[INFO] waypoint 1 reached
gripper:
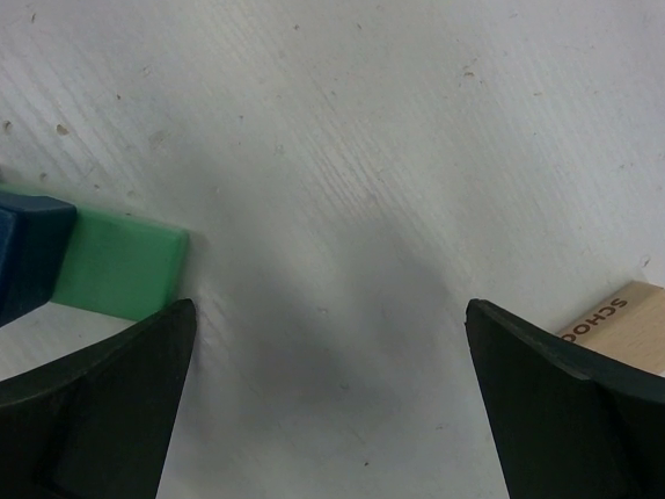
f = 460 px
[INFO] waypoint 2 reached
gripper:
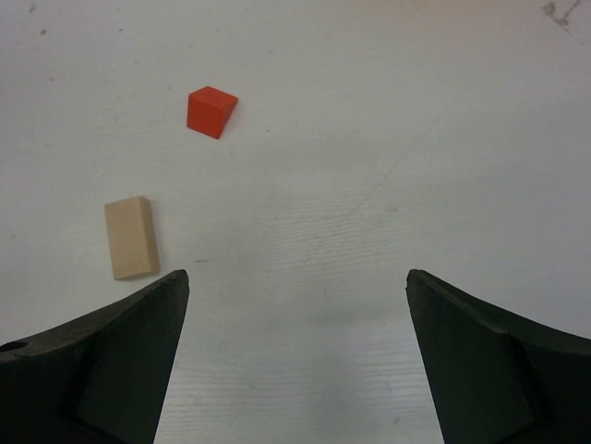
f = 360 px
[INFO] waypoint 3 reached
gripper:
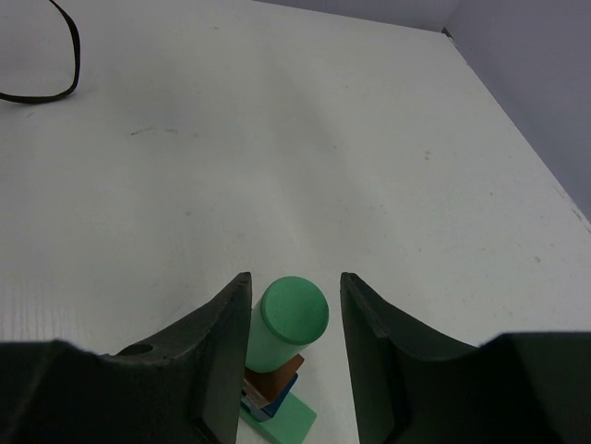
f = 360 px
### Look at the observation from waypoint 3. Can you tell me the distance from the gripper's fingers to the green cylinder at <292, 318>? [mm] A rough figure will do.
Something like 20 mm.

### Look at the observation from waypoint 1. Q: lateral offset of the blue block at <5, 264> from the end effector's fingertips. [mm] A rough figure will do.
That's 75 mm to the left.

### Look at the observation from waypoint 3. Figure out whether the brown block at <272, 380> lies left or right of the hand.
The answer is left.

